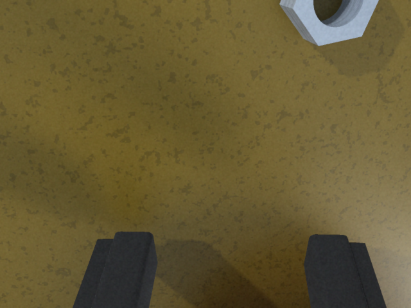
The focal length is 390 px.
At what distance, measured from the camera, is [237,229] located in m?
0.125

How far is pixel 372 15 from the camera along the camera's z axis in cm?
10.1

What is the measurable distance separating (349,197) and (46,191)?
0.092 m

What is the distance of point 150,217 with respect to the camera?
118 millimetres

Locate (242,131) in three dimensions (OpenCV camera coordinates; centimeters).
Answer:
(1.1, -0.6, 11.0)

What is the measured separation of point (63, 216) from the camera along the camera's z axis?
11.4 centimetres

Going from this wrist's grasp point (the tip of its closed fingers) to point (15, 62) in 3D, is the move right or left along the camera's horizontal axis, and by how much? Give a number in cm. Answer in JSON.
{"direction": "left", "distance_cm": 5.1}

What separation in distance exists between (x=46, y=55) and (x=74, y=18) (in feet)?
0.037

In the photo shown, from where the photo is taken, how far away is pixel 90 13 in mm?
92

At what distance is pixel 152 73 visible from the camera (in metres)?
0.099

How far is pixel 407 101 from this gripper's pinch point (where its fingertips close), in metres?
0.069

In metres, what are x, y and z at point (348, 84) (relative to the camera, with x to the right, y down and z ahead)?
(0.041, -0.020, 0.109)

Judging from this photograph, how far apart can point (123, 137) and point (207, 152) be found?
23 mm

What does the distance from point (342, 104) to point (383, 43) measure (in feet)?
0.065

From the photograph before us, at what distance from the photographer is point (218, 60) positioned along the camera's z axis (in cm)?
10.0

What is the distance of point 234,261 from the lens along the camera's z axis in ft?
0.430

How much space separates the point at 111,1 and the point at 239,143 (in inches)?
1.94

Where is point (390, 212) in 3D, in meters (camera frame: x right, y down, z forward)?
(0.064, 0.021, 0.132)

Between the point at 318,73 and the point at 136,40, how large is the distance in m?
0.049

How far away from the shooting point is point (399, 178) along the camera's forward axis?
0.126m
